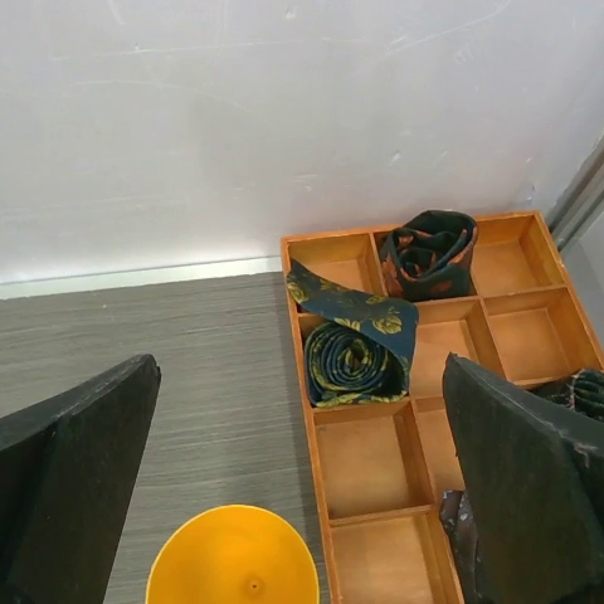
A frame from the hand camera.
Euclidean distance to the orange bowl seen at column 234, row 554 from fingertips:
21.5 centimeters
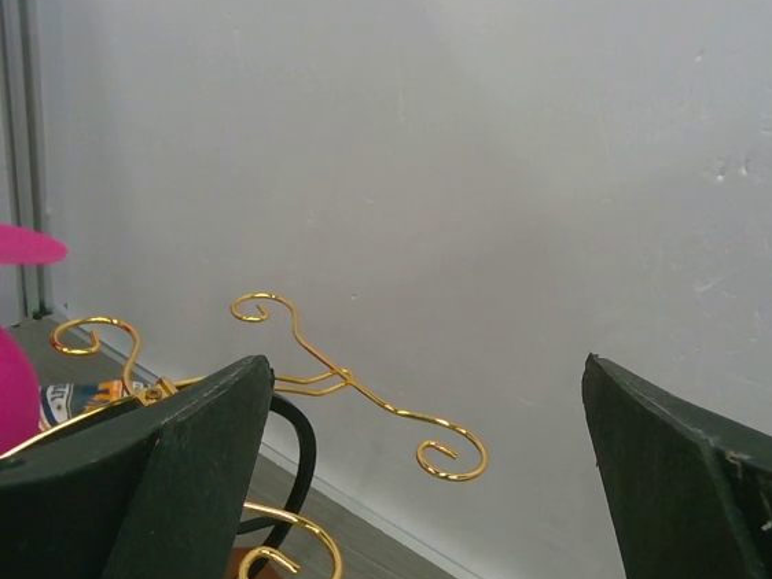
Euclidean distance to the gold curl seen at column 324, row 360 from fingertips:
43.7 centimeters
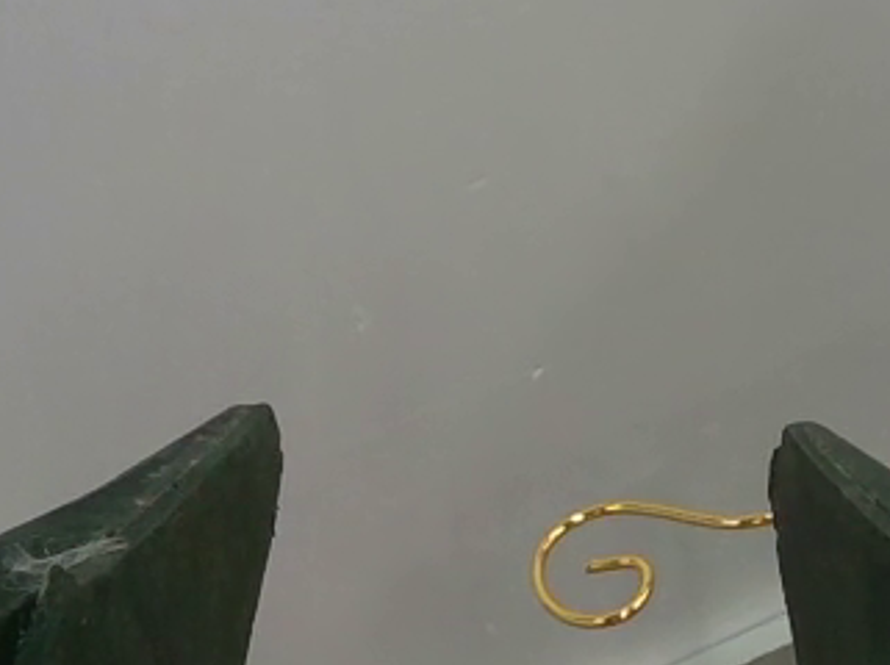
Euclidean distance to the gold curl seen at column 688, row 513 from fingertips:
42.9 centimeters
